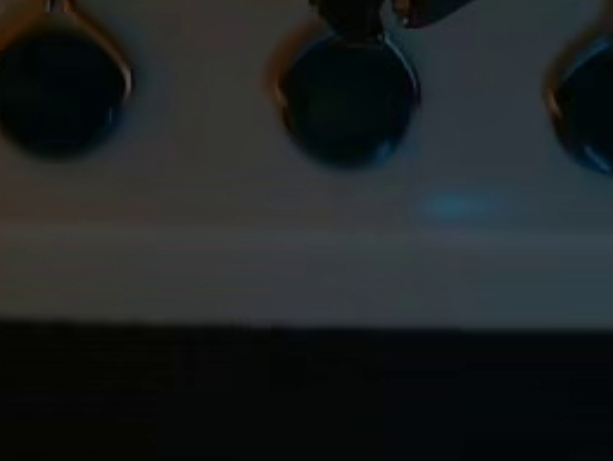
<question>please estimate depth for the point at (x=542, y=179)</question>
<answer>That's 141 millimeters.</answer>
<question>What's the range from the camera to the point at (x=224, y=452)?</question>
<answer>Around 147 millimeters.</answer>
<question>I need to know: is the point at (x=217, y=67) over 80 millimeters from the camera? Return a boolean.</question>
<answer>True</answer>
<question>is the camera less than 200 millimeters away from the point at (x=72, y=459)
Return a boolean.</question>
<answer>True</answer>
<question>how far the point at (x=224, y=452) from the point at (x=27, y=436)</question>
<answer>Roughly 29 millimeters.</answer>
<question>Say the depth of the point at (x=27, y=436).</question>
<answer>The camera is 143 millimeters from the point at (x=27, y=436).</answer>
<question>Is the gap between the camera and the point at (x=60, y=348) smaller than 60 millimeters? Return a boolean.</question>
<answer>False</answer>
